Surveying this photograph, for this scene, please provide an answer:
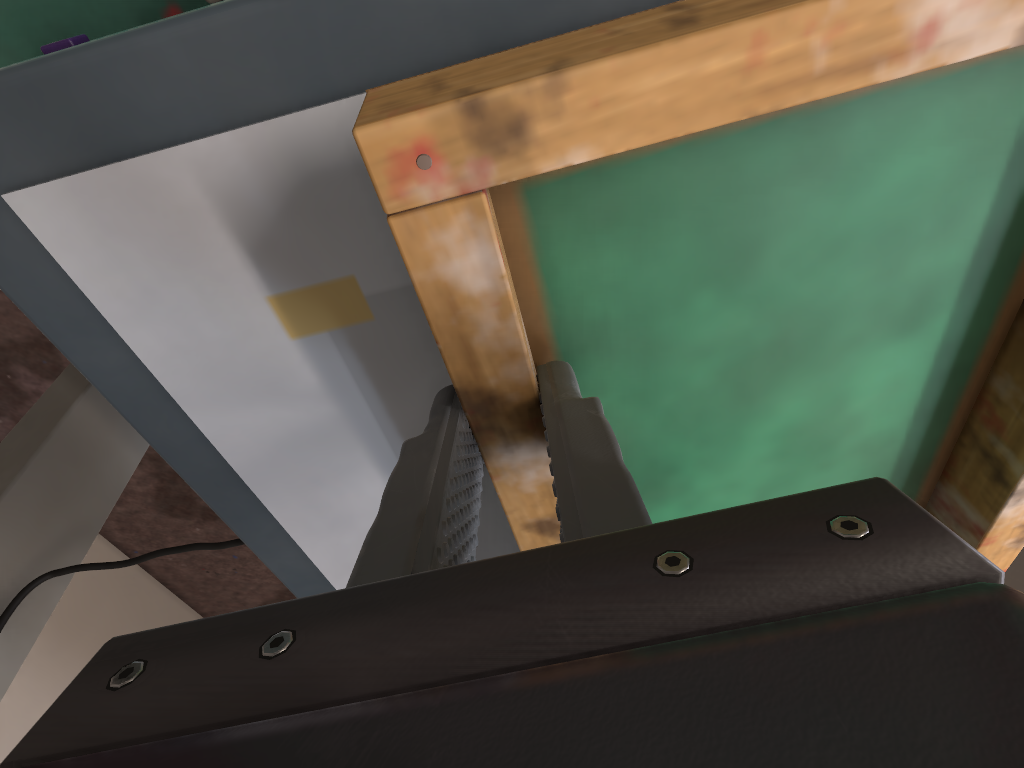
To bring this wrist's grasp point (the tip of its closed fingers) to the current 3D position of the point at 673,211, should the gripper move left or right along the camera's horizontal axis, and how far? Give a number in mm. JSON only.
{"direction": "right", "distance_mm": 47}

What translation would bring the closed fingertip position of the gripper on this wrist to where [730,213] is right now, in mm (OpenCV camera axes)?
(64, -57, -26)

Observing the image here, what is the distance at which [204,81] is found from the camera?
0.16 m

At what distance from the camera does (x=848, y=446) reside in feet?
0.78

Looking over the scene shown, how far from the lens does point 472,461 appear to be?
6.13 inches

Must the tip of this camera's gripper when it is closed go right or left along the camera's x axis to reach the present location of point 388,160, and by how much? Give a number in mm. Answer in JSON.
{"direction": "left", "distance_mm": 24}

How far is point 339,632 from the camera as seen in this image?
0.07 metres

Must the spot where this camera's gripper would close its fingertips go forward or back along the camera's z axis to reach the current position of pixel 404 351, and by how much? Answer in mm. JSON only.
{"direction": "forward", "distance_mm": 42}

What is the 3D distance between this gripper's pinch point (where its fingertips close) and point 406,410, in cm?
7.8

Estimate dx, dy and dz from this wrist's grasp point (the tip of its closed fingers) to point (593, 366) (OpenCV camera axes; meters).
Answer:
(0.029, -0.014, 0.007)

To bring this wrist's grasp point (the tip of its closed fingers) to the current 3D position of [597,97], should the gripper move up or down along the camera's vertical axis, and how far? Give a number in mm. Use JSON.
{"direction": "up", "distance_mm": 64}

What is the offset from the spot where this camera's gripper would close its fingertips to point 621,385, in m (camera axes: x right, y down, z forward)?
(0.041, -0.007, 0.014)

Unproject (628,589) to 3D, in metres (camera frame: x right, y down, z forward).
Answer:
(0.014, 0.024, 0.064)

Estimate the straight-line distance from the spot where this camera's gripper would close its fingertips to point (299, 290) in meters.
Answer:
0.09

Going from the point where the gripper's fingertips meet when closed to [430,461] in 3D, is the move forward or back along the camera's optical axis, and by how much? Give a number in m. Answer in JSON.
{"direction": "back", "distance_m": 0.055}

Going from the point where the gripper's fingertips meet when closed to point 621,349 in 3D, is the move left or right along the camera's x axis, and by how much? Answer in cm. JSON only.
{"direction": "right", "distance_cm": 3.8}

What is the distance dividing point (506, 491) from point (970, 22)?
0.524 ft

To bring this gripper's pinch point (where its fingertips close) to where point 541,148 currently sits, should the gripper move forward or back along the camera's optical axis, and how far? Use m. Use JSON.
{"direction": "back", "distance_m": 0.073}

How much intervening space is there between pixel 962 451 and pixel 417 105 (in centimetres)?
26.7

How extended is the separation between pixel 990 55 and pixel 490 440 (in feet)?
0.54
